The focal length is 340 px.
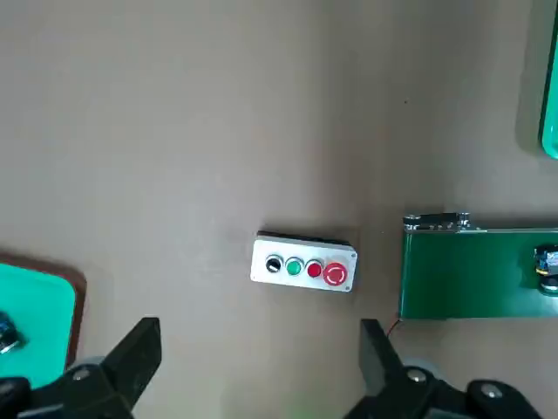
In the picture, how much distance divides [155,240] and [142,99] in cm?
24.7

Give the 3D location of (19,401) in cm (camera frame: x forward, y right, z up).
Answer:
(9.1, -7.0, -5.1)

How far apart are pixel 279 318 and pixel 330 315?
9.8 centimetres

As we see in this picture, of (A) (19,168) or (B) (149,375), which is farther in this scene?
(A) (19,168)

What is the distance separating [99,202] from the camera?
1.970 ft

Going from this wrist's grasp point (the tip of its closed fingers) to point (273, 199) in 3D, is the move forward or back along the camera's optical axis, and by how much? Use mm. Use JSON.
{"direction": "forward", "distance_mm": 448}

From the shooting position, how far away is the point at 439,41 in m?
0.560

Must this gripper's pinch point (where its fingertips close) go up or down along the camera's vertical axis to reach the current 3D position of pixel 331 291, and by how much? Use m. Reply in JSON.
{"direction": "down", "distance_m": 0.095}

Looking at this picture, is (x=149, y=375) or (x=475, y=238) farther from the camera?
(x=475, y=238)

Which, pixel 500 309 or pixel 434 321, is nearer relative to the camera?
pixel 500 309

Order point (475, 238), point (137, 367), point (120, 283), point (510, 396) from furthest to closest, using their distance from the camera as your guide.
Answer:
point (120, 283) → point (475, 238) → point (137, 367) → point (510, 396)

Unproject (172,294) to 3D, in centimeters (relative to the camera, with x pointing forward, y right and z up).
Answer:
(63.3, -20.3, -15.0)

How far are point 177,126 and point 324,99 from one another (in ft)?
0.839

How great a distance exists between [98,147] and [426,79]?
1.891 feet

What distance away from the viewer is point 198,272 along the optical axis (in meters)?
0.626

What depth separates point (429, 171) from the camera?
59.9cm

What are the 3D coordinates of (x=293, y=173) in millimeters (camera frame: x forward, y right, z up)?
(596, 23, 72)

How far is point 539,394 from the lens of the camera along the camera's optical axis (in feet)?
2.229

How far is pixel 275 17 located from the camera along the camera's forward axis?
1.804ft

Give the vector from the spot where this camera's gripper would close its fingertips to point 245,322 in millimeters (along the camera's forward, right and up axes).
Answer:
(489, -59, -156)

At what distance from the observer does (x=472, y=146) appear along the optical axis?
59.2 cm

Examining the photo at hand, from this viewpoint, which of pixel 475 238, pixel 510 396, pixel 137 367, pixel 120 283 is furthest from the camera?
pixel 120 283

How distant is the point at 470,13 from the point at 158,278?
0.708 metres

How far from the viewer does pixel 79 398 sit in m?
0.086

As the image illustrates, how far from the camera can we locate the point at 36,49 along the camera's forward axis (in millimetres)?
554

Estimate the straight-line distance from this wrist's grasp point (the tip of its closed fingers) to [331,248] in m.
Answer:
0.412

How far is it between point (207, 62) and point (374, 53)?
278 millimetres
